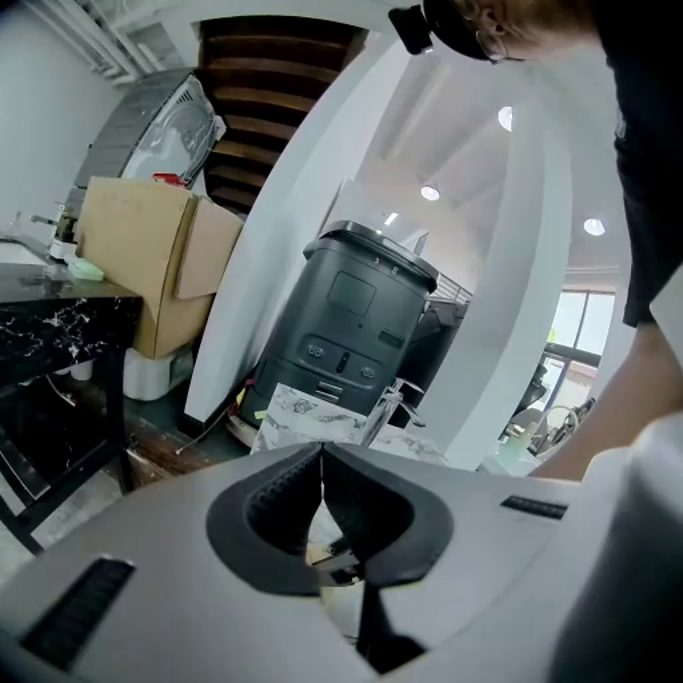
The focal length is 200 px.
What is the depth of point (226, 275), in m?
0.61
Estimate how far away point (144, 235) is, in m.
0.37
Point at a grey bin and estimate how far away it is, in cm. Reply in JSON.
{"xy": [354, 334], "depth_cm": 74.2}
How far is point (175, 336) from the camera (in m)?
0.54
